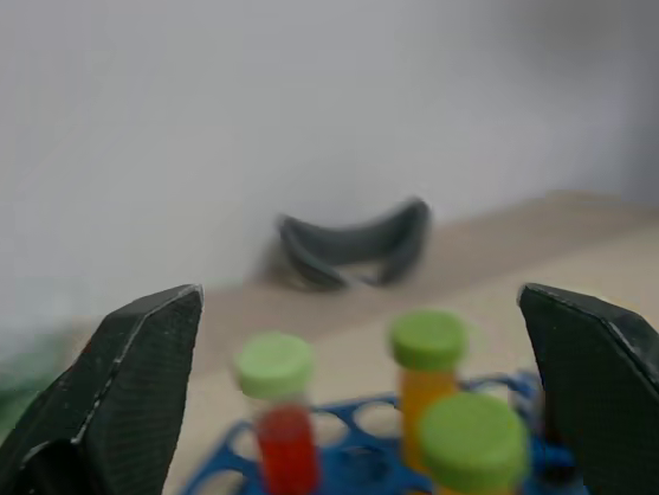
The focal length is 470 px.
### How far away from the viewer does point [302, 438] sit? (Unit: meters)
0.211 meters

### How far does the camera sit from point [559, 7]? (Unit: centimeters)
78.4 centimeters

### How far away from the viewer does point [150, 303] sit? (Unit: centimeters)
8.0 centimeters

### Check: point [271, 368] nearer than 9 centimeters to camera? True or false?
false

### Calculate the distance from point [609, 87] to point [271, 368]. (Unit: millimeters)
893 millimeters

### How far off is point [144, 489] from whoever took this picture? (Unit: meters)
0.068 meters

